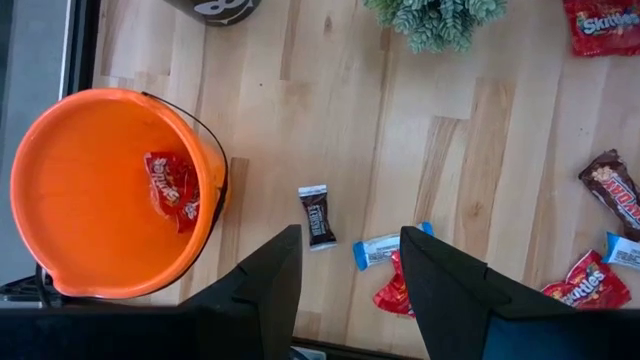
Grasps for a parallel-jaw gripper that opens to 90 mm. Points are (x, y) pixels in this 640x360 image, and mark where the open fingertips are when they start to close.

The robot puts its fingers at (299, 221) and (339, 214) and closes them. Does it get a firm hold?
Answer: Yes

